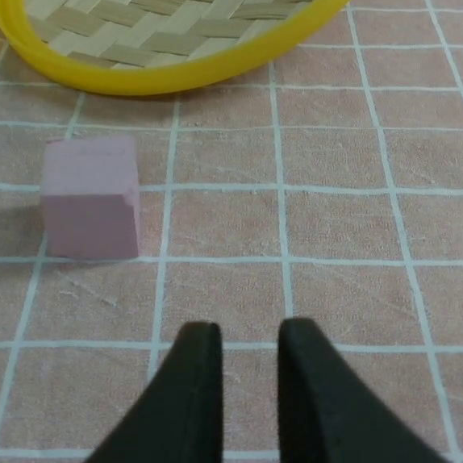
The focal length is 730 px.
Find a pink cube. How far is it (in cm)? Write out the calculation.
Pixel: (89, 177)
Opposite edges: (86, 138), (94, 259)
Size in the image = √((94 - 86)² + (259 - 138)²) = 121 px
True size ≈ 4.8 cm
Depth = focal length · true size / size in the image = 730 · 4.8 / 121 = 29.0 cm
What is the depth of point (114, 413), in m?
0.242
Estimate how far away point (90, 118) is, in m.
0.357
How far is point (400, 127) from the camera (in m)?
0.355
